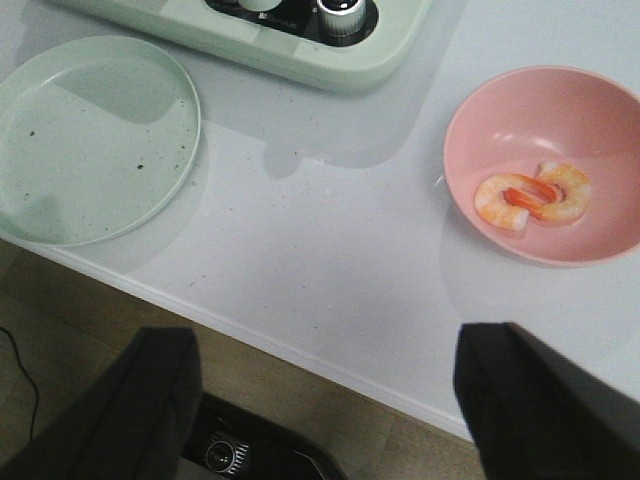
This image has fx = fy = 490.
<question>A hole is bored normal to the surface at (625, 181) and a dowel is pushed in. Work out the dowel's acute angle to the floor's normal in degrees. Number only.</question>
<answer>58</answer>
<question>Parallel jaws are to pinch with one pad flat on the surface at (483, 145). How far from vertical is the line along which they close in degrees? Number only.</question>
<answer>53</answer>
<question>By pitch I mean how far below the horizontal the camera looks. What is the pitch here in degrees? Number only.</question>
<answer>71</answer>
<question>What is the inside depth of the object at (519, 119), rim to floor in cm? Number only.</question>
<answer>4.9</answer>
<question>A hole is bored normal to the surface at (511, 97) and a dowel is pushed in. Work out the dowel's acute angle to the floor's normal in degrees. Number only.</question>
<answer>59</answer>
